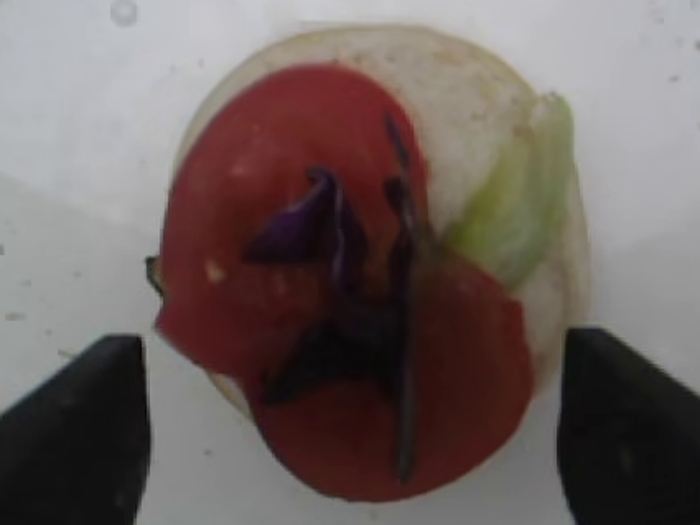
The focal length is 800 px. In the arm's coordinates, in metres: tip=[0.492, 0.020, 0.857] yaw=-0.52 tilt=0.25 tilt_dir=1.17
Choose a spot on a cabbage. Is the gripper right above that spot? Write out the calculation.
Cabbage: at (343, 300)
Going straight down, the gripper lands at: (358, 327)
Error right in the picture ≈ -0.003 m
Error up in the picture ≈ 0.005 m
Picture right, in the arm's axes = (cos(yaw), sin(yaw)) = (cos(-0.52), sin(-0.52)) = (0.868, -0.497)
Picture up, in the arm's axes = (-sin(yaw), cos(yaw)) = (0.497, 0.868)
Move = error right × picture right + error up × picture up = -0.003 × (0.868, -0.497) + 0.005 × (0.497, 0.868) = (0.000, 0.006) m
New position = tip + move = (0.492, 0.020) + (0.000, 0.006) = (0.492, 0.026) m
Distance to move = √(0.000² + 0.006²) = 0.006 m
Lined up (within 0.02 m)? 0.006 < 0.02, so yes
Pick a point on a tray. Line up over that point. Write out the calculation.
Tray: at (676, 45)
Going straight down, the gripper lands at: (358, 327)
Error right in the picture ≈ 0.068 m
Error up in the picture ≈ 0.055 m
Picture right, in the arm's axes = (cos(yaw), sin(yaw)) = (cos(-0.52), sin(-0.52)) = (0.868, -0.497)
Picture up, in the arm's axes = (-sin(yaw), cos(yaw)) = (0.497, 0.868)
Move = error right × picture right + error up × picture up = 0.068 × (0.868, -0.497) + 0.055 × (0.497, 0.868) = (0.086, 0.014) m
New position = tip + move = (0.492, 0.020) + (0.086, 0.014) = (0.578, 0.034) m
Distance to move = √(0.086² + 0.014²) = 0.087 m
Already lined up (within 0.02 m)? 0.087 ≥ 0.02, so no
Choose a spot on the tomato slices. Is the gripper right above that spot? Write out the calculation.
Tomato slices: at (335, 436)
Going straight down, the gripper lands at: (358, 327)
Error right in the picture ≈ -0.004 m
Error up in the picture ≈ -0.023 m
Picture right, in the arm's axes = (cos(yaw), sin(yaw)) = (cos(-0.52), sin(-0.52)) = (0.868, -0.497)
Picture up, in the arm's axes = (-sin(yaw), cos(yaw)) = (0.497, 0.868)
Move = error right × picture right + error up × picture up = -0.004 × (0.868, -0.497) + (-0.023) × (0.497, 0.868) = (-0.015, -0.018) m
New position = tip + move = (0.492, 0.020) + (-0.015, -0.018) = (0.477, 0.002) m
Distance to move = √((-0.015)² + (-0.018)²) = 0.023 m
Lined up (within 0.02 m)? 0.023 ≥ 0.02, so no
